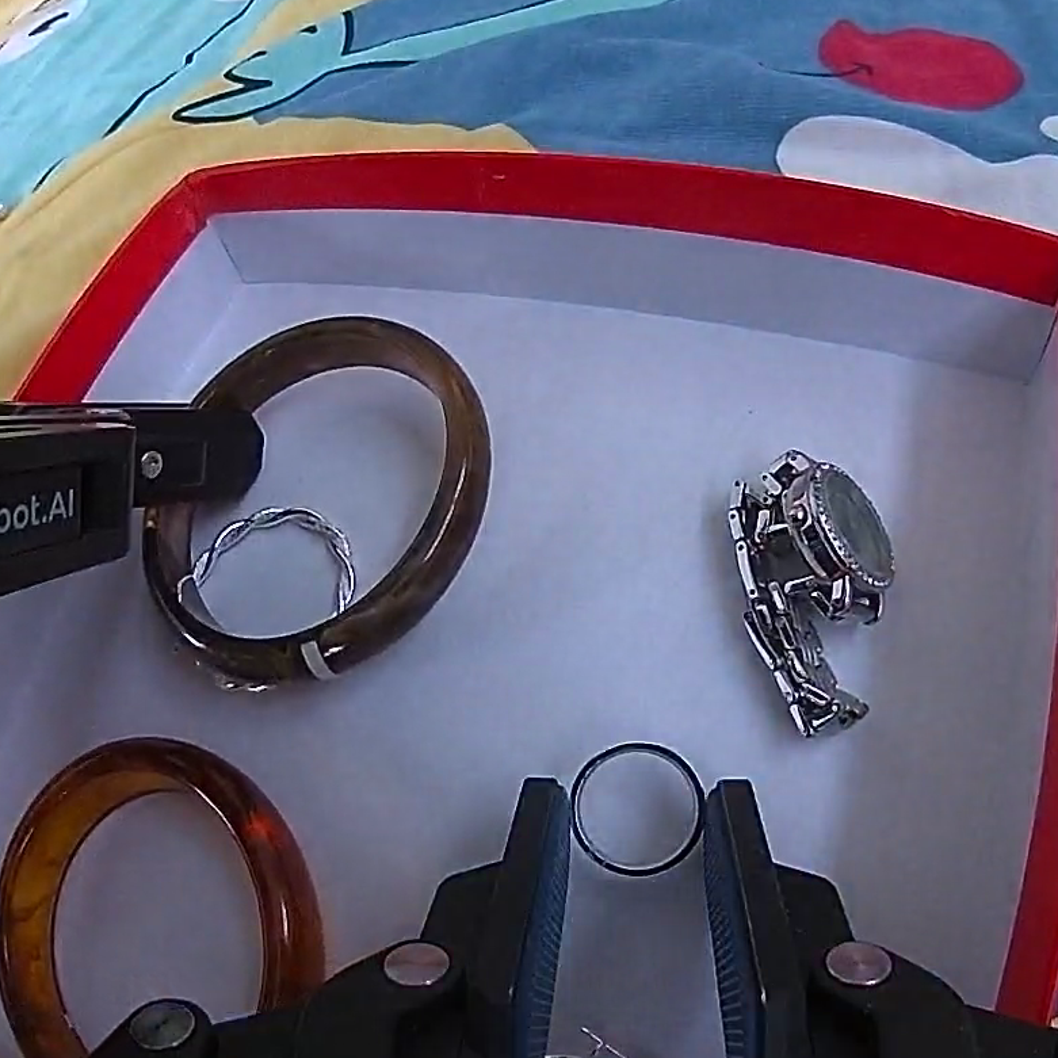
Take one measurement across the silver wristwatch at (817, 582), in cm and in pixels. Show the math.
Physical size ≈ 4.6 cm
Opposite edges: (796, 451), (841, 728)
Size in the image = sqrt((841 - 796)^2 + (728 - 451)^2) = 281 px
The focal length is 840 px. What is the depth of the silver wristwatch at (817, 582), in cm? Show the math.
Depth = focal length * physical size / size in the image = 840 * 4.6 / 281 = 13.8 cm
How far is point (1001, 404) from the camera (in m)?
0.148
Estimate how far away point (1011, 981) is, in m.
0.094
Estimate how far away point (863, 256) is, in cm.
14.2
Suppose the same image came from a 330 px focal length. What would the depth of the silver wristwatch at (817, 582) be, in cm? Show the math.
Depth = focal length * physical size / size in the image = 330 * 4.6 / 281 = 5.4 cm
